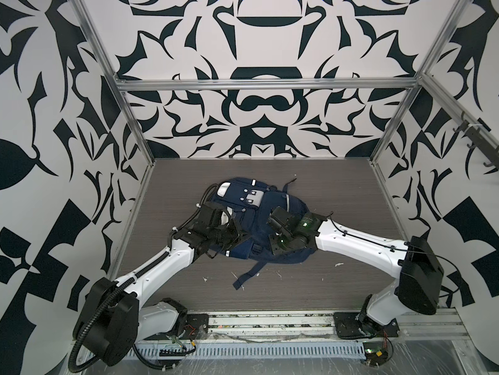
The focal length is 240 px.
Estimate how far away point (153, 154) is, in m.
1.28
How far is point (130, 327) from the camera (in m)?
0.43
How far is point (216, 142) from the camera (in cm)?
121.4
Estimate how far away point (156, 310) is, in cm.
58.1
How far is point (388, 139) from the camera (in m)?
1.17
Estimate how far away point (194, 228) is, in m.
0.66
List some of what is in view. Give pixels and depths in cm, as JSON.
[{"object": "white slotted cable duct", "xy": [305, 349], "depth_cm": 71.9}, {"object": "small green circuit board", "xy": [376, 353], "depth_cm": 71.5}]
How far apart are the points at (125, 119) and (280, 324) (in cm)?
103.8
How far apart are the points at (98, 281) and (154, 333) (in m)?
0.42
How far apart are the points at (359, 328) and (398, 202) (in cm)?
62.0
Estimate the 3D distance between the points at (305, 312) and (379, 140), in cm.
90.3
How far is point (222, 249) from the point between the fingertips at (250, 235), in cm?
11.1
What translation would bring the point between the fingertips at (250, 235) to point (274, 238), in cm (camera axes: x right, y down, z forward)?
7.7, -0.7, -8.5
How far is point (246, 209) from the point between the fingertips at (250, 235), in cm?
12.5
